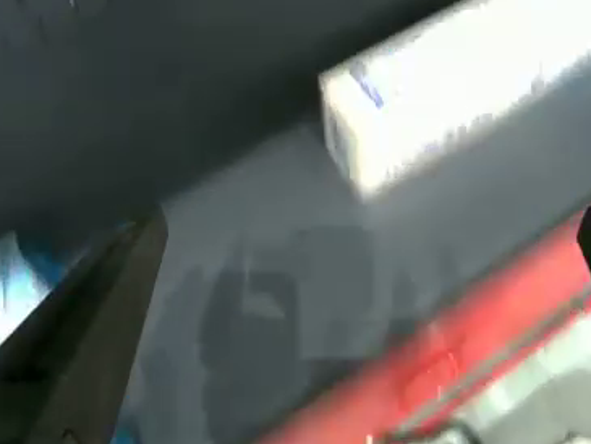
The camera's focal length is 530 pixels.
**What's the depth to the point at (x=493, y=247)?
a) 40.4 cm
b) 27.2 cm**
b

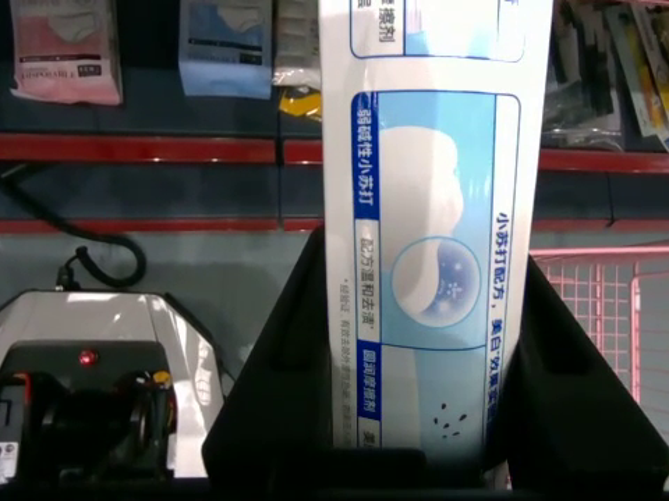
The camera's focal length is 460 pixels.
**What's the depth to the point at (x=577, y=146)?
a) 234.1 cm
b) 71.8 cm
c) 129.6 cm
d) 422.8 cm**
b

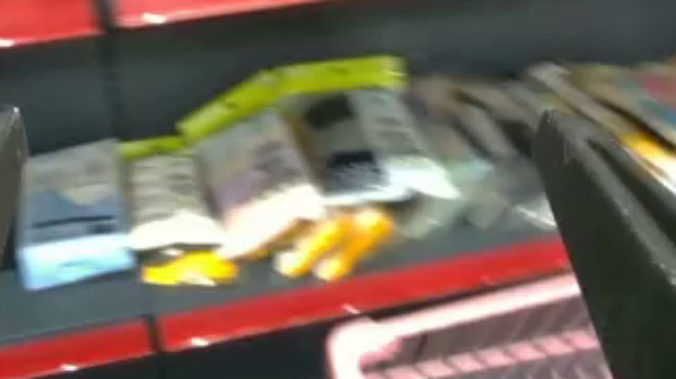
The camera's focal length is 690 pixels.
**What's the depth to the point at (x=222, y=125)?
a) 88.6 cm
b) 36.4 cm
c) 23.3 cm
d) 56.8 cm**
a

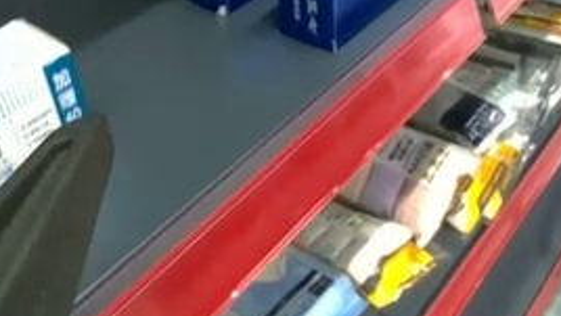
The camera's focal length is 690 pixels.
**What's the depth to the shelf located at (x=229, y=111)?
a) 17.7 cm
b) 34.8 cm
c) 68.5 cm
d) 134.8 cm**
b

